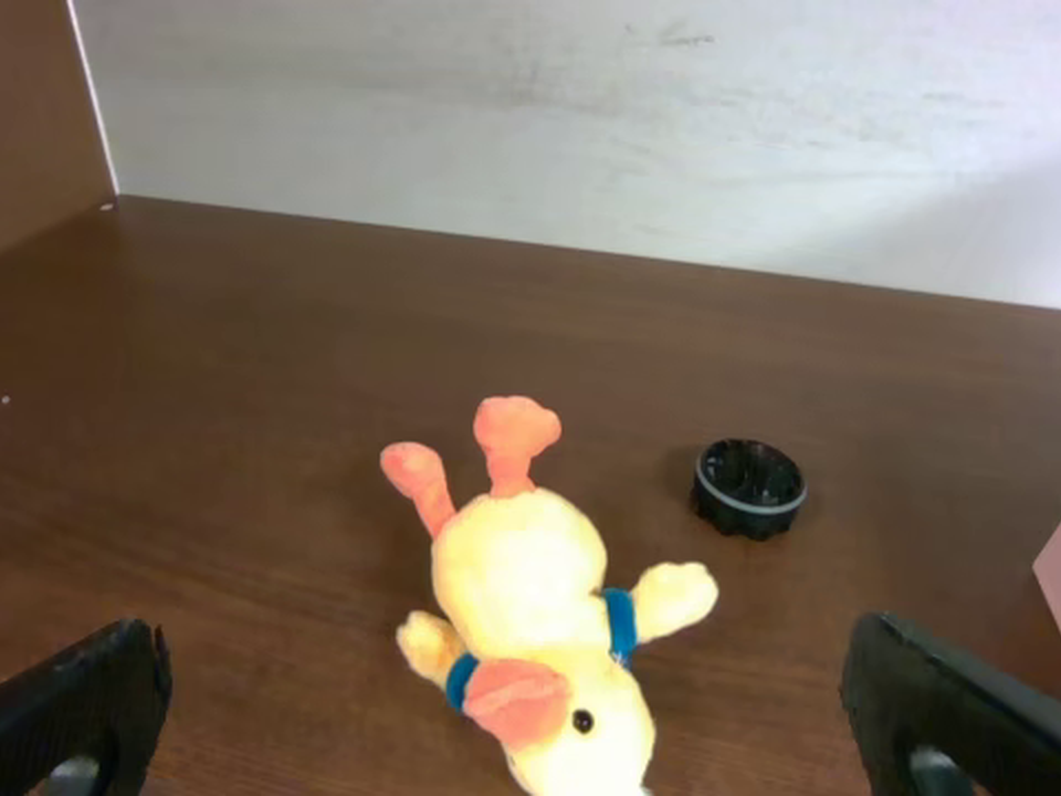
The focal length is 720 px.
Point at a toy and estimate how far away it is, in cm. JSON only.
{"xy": [524, 660], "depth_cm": 23.5}
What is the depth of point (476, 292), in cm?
54.8
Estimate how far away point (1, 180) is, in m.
0.581
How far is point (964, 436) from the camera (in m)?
0.413
